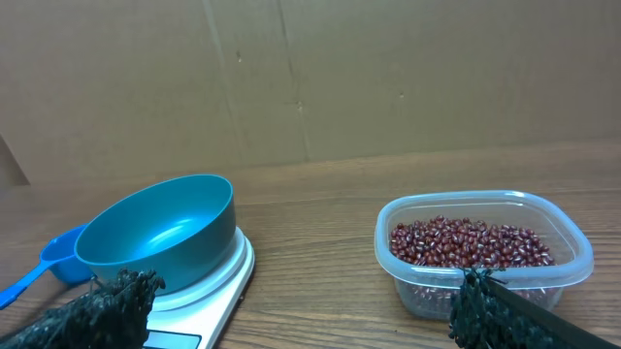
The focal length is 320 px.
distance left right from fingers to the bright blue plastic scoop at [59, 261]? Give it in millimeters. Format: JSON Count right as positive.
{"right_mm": -314}
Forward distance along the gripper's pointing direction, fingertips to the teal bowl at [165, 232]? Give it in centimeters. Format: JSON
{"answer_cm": 26.8}
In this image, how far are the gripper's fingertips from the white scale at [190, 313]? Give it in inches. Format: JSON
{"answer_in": 10.4}
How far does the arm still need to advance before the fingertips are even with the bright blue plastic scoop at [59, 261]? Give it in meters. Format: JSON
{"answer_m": 0.236}
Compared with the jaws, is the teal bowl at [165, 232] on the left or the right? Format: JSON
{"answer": "left"}
